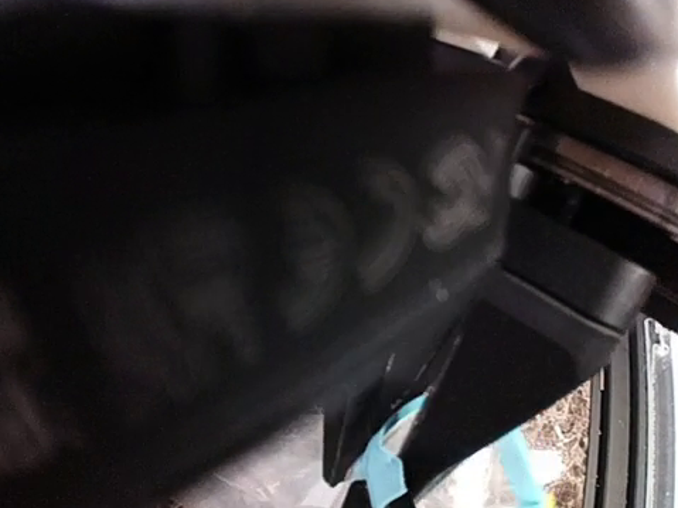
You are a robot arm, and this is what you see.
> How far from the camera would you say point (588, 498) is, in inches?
Around 11.0 inches.
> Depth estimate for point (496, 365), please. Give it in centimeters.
I'd estimate 7.1 centimeters.
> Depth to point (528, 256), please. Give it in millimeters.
Roughly 64 millimeters from the viewpoint.
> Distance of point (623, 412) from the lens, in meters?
Roughly 0.317 meters from the viewpoint.
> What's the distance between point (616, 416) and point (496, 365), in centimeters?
That's roughly 32.6 centimeters.
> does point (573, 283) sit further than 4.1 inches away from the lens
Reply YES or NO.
NO
